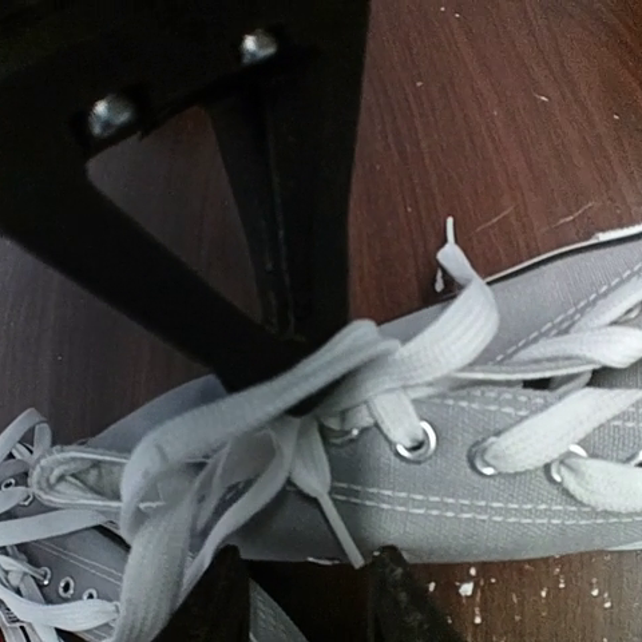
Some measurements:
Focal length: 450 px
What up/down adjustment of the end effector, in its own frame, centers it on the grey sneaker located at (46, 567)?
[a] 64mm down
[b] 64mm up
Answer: a
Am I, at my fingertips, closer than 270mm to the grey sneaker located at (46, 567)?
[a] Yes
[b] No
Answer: a
